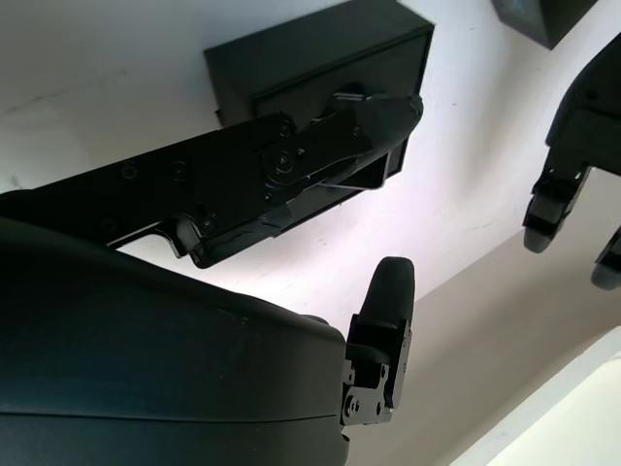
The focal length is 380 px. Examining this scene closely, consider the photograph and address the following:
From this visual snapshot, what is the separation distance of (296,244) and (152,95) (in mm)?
169

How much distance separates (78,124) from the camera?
138 millimetres

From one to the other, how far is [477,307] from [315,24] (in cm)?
75.1

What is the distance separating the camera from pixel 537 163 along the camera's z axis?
0.48 m

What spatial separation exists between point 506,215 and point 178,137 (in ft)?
1.81

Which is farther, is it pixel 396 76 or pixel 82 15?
pixel 396 76

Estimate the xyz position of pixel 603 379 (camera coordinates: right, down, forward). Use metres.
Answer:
(0.472, 0.240, 0.626)

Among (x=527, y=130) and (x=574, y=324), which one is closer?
(x=527, y=130)

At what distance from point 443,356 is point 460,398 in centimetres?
8.0

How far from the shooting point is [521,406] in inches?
26.99

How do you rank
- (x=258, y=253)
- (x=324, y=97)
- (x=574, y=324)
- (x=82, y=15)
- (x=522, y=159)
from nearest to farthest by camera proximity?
(x=82, y=15) < (x=324, y=97) < (x=258, y=253) < (x=522, y=159) < (x=574, y=324)

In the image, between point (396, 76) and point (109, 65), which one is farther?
point (396, 76)

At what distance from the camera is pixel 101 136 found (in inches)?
5.78

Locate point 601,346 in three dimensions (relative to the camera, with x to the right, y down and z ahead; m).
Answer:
(0.523, 0.207, 0.698)

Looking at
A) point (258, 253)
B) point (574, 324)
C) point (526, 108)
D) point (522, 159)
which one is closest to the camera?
point (258, 253)

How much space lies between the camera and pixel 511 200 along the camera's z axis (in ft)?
1.78

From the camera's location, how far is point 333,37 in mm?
145

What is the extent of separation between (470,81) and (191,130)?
19.5 cm

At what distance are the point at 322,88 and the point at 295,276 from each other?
0.703 feet

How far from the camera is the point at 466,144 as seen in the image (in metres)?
0.33

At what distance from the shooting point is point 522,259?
0.81 meters

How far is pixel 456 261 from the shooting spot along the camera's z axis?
2.112 ft

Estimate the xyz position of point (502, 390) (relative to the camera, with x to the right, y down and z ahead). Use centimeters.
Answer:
(35.2, 30.0, 72.5)
